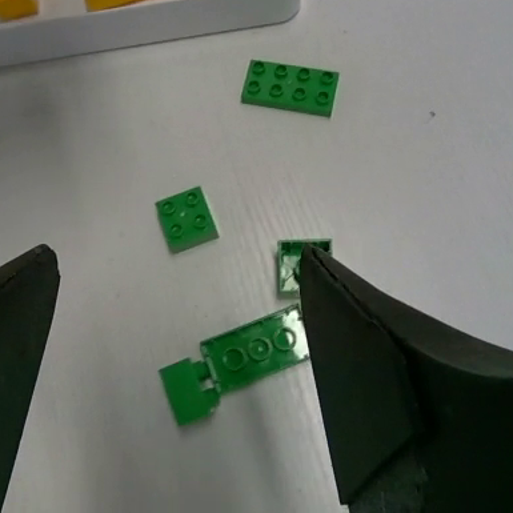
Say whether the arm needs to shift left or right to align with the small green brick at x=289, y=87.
Right, as far as I can tell.

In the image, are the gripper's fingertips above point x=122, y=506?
Yes.

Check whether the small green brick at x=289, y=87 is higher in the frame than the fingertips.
Yes.

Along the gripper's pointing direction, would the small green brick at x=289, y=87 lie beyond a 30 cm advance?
No

